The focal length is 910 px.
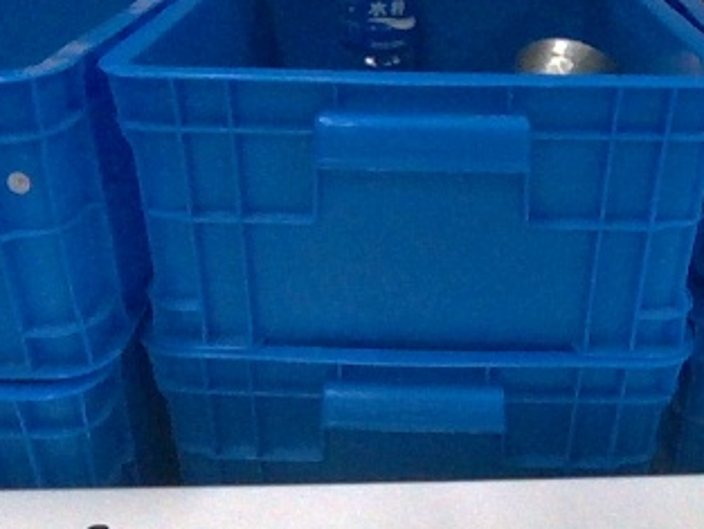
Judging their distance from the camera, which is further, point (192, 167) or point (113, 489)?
point (113, 489)

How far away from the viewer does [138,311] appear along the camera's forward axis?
0.523m

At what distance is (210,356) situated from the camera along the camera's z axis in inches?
20.15

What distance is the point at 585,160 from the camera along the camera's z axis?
0.451 meters

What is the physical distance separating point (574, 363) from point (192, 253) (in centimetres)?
21.6

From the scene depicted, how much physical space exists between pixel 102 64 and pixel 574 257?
10.04 inches

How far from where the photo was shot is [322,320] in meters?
0.507

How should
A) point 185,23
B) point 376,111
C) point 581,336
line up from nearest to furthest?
1. point 376,111
2. point 581,336
3. point 185,23

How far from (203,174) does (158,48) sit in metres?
0.087

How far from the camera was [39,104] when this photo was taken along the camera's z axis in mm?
425

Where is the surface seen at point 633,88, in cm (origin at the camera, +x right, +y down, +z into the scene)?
(13.3, -8.2, 43.0)

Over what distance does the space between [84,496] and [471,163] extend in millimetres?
268

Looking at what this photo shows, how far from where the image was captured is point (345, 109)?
1.449 ft

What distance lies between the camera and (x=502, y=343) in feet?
1.656

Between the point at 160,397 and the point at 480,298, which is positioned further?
the point at 160,397

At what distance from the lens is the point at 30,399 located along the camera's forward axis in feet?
1.580

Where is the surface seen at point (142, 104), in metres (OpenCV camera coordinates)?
(-0.100, -0.076, 0.455)

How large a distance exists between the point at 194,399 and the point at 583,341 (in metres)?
0.226

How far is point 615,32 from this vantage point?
26.85 inches

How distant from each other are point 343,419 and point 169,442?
0.138 meters

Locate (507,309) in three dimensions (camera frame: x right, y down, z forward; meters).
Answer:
(0.085, 0.026, 0.495)

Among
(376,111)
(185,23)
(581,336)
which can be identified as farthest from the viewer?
(185,23)

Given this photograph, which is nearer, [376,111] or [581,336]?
[376,111]
